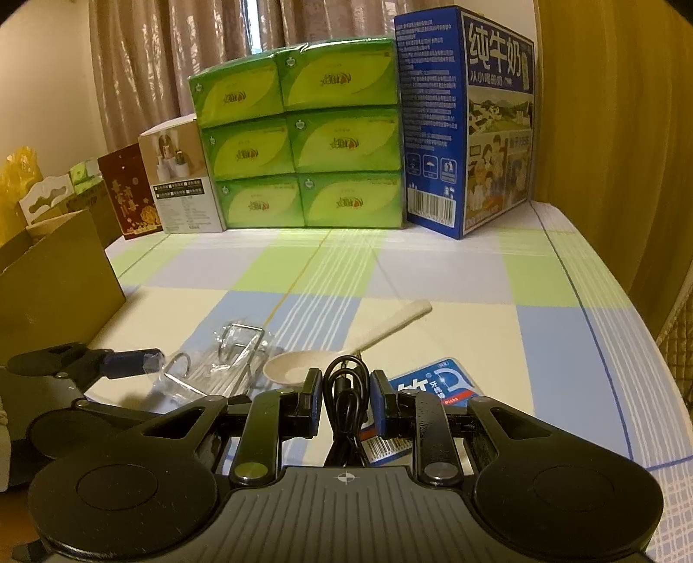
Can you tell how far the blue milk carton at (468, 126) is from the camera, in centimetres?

It's about 29 cm away.

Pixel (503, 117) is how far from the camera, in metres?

Close to 0.33 m.

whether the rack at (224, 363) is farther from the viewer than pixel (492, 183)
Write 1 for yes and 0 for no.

0

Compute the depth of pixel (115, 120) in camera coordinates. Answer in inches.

The camera is 49 in from pixel (115, 120).

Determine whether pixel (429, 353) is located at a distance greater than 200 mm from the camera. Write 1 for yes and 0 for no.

1

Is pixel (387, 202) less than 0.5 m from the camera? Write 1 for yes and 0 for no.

1

